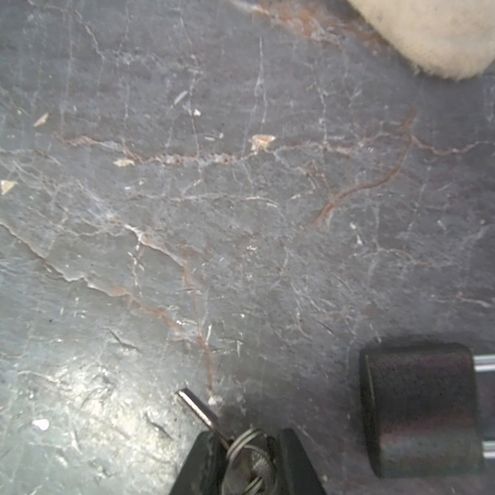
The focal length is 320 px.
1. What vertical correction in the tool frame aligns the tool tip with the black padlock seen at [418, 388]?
Go 2.2 cm up.
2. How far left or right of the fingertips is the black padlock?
That's 4.7 cm to the right.
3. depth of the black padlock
Roughly 8.7 cm from the viewpoint.
